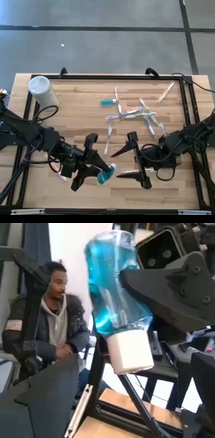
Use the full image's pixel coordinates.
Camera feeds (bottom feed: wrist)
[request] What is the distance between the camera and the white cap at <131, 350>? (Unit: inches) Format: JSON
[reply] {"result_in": 3.9}
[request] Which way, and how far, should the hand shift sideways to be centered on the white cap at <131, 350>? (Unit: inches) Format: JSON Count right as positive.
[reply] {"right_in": -0.2}
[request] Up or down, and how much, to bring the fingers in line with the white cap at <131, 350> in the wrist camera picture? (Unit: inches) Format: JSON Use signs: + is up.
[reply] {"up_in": 0.4}
